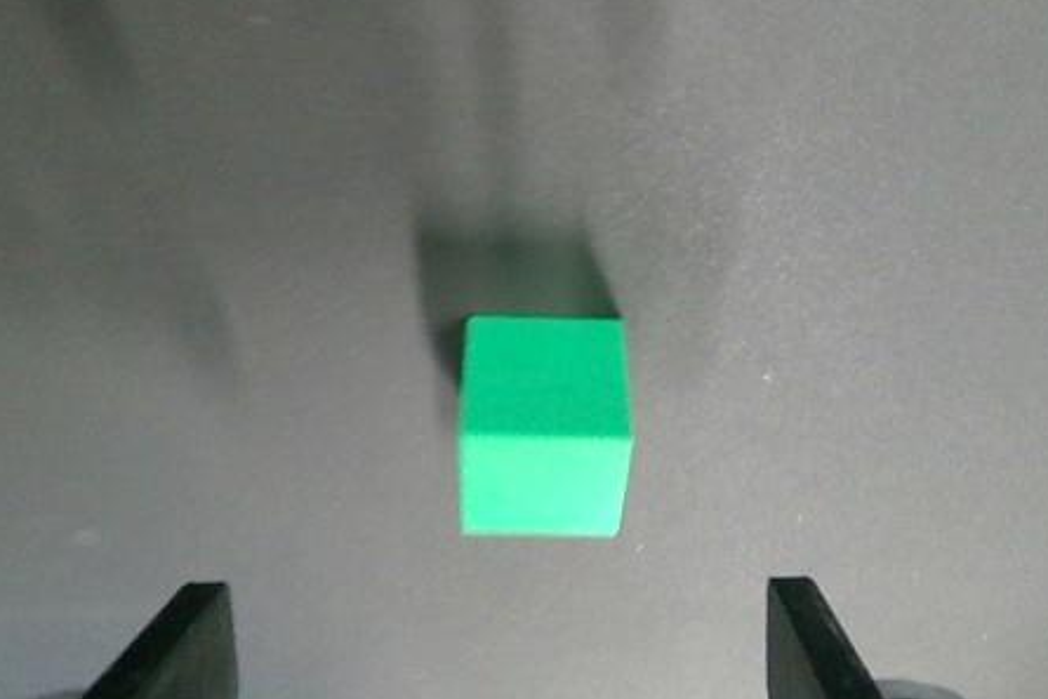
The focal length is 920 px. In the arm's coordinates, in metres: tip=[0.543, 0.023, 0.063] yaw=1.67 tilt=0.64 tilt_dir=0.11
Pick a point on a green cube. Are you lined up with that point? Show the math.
Green cube: pixel (547, 424)
Where the gripper would land, going straight down: (507, 484)
Gap right in the picture: about 0.009 m
Gap up in the picture: about 0.013 m
Picture right, in the arm's axes = (cos(yaw), sin(yaw)) = (cos(1.67), sin(1.67)) = (-0.099, 0.995)
Picture up, in the arm's axes = (-sin(yaw), cos(yaw)) = (-0.995, -0.099)
Move = gap right * picture right + gap up * picture up = 0.009 * (-0.099, 0.995) + 0.013 * (-0.995, -0.099) = (-0.014, 0.008) m
Target = tip + move = (0.543, 0.023) + (-0.014, 0.008) = (0.529, 0.031) m
Distance to move = sqrt((-0.014)^2 + 0.008^2) = 0.016 m
Lined up (within 0.02 m)? 0.016 < 0.02, so yes
